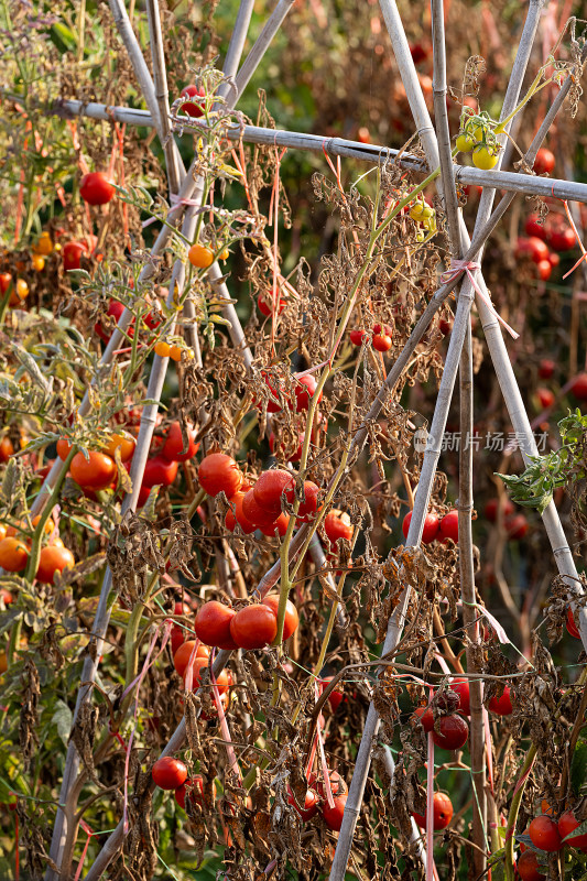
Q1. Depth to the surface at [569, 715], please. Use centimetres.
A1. 163.3cm.

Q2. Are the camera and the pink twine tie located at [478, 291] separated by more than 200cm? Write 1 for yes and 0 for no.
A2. 0

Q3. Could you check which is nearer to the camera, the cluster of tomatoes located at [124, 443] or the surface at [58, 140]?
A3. The cluster of tomatoes located at [124, 443].

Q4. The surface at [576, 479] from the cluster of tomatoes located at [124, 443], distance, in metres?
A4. 0.717m.

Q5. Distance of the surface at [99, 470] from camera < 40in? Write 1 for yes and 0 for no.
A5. 0

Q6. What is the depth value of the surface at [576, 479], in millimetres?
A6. 1607mm.

